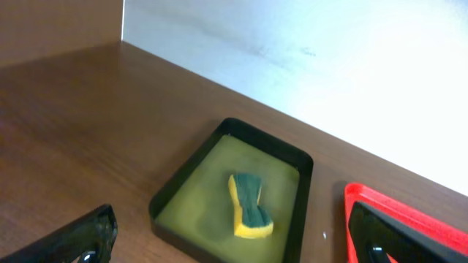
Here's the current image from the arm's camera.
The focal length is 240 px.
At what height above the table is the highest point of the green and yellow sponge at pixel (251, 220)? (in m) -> 0.031
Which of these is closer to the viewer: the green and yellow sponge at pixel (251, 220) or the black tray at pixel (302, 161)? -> green and yellow sponge
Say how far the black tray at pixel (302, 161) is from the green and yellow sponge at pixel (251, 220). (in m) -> 0.194
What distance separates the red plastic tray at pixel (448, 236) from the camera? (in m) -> 0.448
